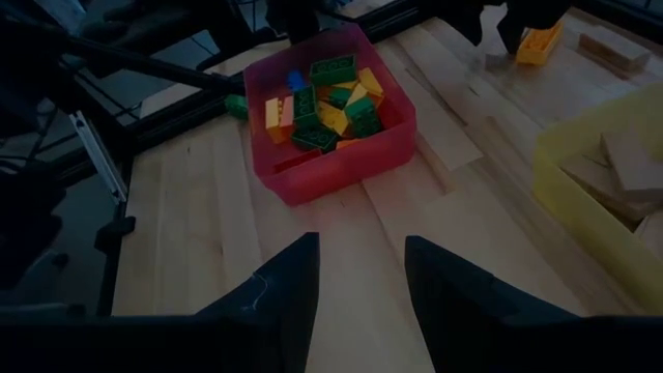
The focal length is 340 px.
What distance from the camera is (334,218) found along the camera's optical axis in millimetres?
381

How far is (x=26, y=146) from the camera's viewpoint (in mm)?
2910

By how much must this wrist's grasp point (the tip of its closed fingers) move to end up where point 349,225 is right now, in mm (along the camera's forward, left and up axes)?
(260, -6, -22)

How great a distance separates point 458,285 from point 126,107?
75.4 centimetres

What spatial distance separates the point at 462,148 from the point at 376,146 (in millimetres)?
103

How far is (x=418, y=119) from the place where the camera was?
43.5 cm

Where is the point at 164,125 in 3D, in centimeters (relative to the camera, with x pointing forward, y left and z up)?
(58.5, 29.7, 10.9)

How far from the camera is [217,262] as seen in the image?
39.1 centimetres

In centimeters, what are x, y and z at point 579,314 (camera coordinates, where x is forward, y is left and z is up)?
(26.0, -19.1, -9.8)

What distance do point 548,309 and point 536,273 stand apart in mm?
265

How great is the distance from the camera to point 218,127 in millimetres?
559

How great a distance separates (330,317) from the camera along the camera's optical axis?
31.5 cm

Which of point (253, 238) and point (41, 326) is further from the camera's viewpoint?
point (253, 238)

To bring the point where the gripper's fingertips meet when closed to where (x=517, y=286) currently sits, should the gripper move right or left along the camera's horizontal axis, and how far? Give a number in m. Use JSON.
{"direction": "right", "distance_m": 0.144}

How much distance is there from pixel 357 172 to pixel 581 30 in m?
0.361

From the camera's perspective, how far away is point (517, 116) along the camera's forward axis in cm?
39.0

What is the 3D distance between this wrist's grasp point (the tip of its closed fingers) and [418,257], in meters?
0.021

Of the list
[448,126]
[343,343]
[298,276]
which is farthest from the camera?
[448,126]

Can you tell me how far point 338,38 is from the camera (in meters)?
0.505

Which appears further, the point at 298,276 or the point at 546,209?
the point at 546,209

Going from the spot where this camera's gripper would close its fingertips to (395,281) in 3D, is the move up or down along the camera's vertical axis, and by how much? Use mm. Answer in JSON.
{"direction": "down", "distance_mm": 69}

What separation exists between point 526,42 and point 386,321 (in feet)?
1.280

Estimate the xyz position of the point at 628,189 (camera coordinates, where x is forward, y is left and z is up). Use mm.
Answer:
(261, -230, -1)

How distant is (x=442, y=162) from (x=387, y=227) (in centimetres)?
10.1

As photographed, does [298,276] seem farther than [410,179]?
No

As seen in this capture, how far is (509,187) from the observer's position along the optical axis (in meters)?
0.340

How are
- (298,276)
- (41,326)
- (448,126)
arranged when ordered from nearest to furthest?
(41,326), (298,276), (448,126)
